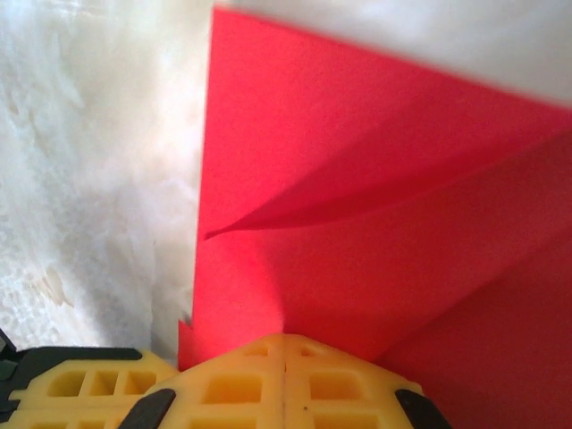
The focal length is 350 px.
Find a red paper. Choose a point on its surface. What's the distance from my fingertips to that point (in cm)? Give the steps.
Where the fingertips would meet: at (288, 351), depth ≈ 9.3 cm
Red paper: at (378, 185), depth ≈ 6.1 cm
Forward = object depth - fingertip depth = 6.1 - 9.3 = -3.2 cm
Right of the fingertips ≈ 1.5 cm
Down from the fingertips ≈ -4.1 cm
Total distance = √(forward² + right² + down²) = √((-3.2)² + 1.5² + (-4.1)²) = 5.4 cm
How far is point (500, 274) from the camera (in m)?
0.053
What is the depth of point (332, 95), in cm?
6.2
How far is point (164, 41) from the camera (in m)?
0.085
